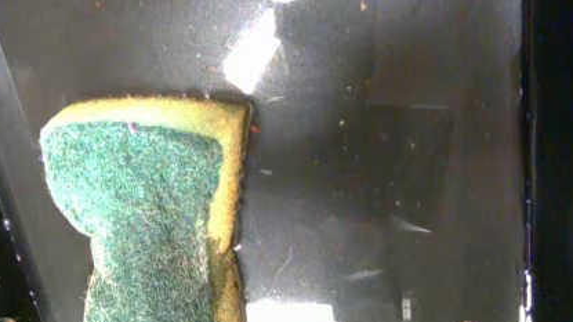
### camera to the spot at pixel x=475, y=98 longer than camera to the spot at pixel x=301, y=295? True or false?
False.

### In this picture, how far from the camera is the spot at pixel x=384, y=268 (inches)?
Around 5.8 inches.

### Please give distance of the spot at pixel x=475, y=98 from the spot at pixel x=137, y=231. (Unit: inches)
Around 4.0 inches.

